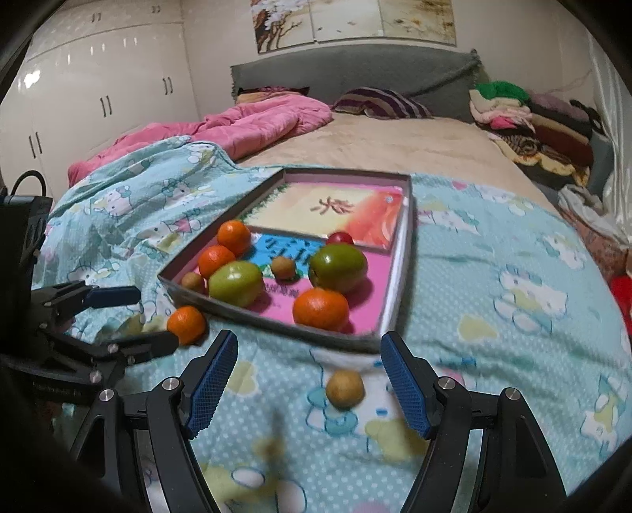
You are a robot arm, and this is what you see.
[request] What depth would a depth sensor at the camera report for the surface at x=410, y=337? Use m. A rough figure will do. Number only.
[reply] 0.17
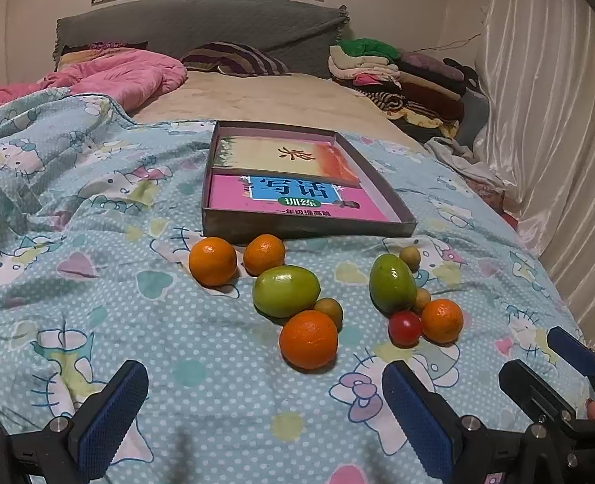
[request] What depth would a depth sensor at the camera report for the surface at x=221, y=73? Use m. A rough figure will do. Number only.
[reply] 1.31
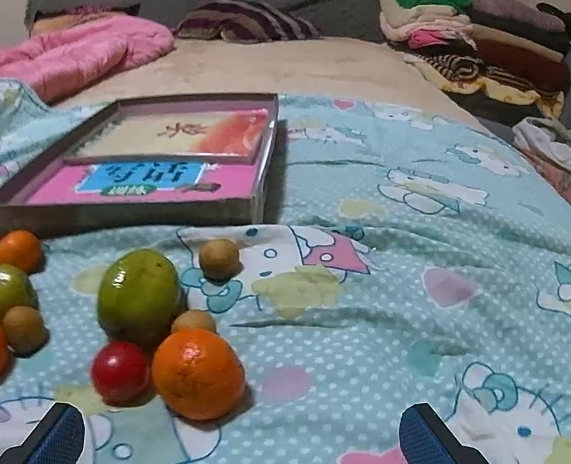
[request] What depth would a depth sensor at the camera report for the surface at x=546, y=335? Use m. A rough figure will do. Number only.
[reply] 0.18
